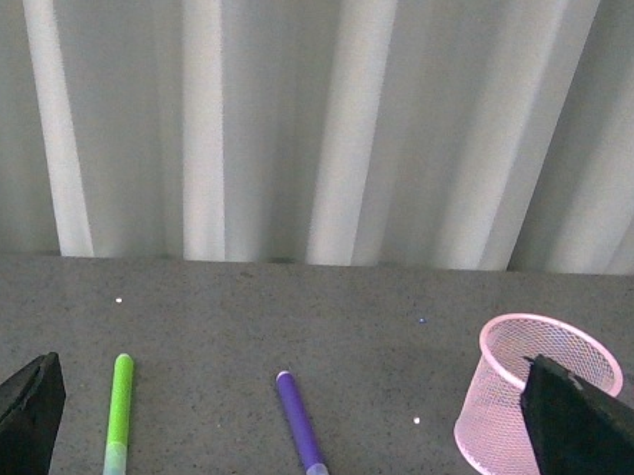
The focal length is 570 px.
the purple pen at (311,457) left or right of hand: right
the purple pen at (311,457) height off gripper centerline, wrist view: down by 10.5 in
fingers to the purple pen at (311,457) forward along the approach axis: 8.4 in
